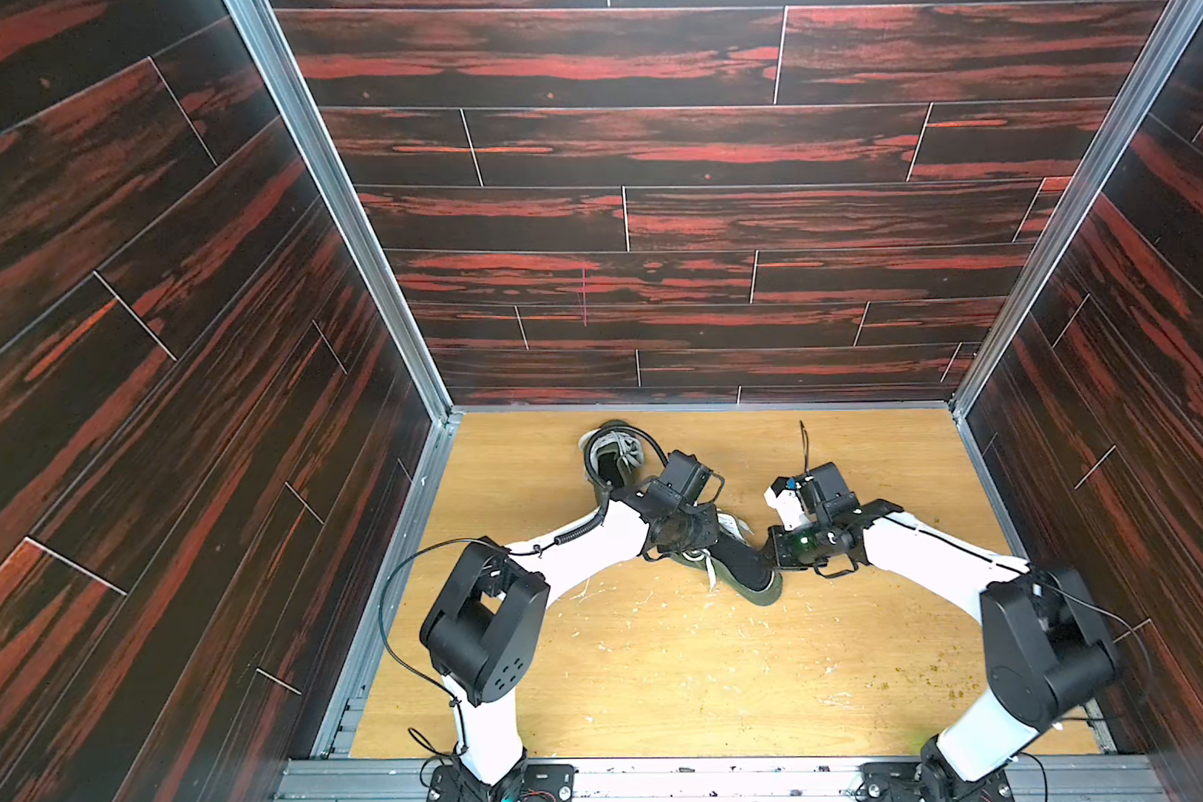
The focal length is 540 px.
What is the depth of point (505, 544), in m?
0.53
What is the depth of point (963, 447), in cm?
116.3
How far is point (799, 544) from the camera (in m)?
0.80
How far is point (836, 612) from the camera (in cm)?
92.3
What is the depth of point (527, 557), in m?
0.52
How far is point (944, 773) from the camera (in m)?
0.66
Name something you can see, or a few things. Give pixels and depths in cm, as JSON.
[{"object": "aluminium front rail", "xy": [819, 793], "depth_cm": 76.5}]
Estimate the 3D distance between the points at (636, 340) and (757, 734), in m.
0.75
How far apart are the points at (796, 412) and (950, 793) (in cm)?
76.6
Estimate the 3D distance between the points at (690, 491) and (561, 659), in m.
0.38
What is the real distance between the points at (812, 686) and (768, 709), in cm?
8.0
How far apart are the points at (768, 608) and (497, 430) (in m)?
0.70
